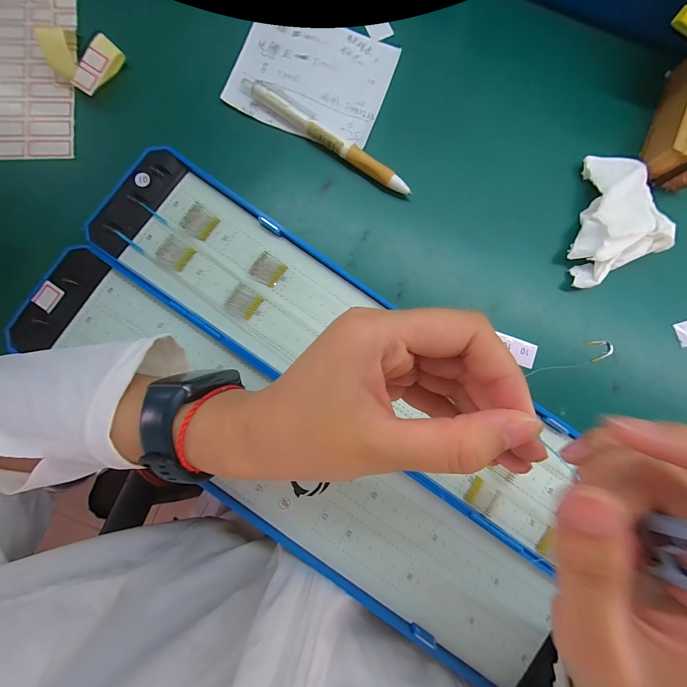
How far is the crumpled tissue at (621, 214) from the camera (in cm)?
22.6
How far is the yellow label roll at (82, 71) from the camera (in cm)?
21.9
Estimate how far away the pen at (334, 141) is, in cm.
22.5
